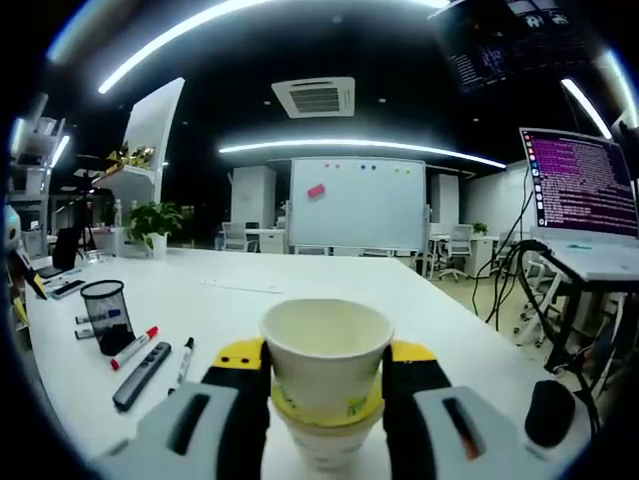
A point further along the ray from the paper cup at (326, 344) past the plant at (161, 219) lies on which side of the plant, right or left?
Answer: Left
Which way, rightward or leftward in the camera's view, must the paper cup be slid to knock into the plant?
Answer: Leftward
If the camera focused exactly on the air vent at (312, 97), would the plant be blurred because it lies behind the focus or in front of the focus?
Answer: In front of the focus
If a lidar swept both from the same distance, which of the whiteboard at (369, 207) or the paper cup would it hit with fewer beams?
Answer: The paper cup
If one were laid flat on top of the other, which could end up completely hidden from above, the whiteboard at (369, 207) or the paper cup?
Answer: The paper cup
